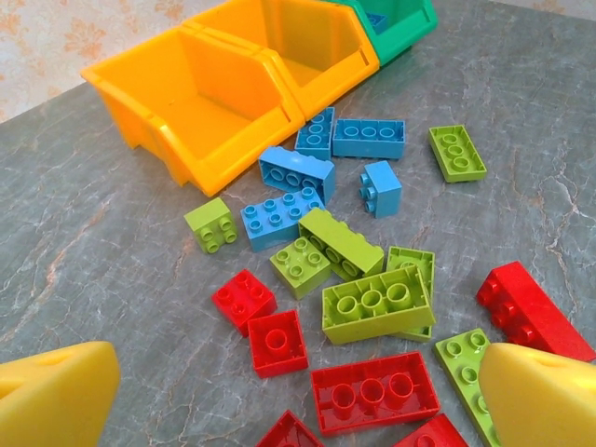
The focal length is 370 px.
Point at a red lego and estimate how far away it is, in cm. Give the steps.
Position in the image: (379, 391)
Edge pixels: (315, 405), (431, 383)
Span in the image = √((431 - 315)² + (405 - 383)²) = 118 px
Actual span ≈ 6.4 cm
Depth = focal length · actual span / span in the image = 370 · 6.4 / 118 = 20.1 cm
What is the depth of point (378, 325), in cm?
21.6
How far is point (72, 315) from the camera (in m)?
0.271
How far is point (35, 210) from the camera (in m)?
0.346
